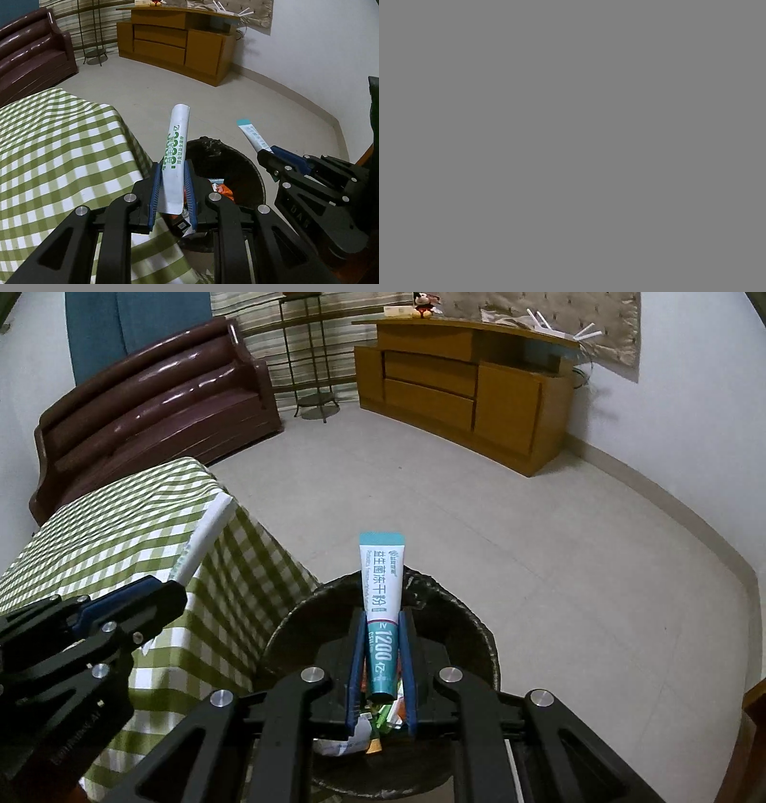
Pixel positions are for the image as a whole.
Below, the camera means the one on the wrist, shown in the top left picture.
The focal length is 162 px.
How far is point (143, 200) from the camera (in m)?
0.08
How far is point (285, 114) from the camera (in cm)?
123.1
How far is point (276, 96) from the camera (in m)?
1.45
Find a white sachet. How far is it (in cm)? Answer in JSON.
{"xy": [176, 157], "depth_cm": 12.6}
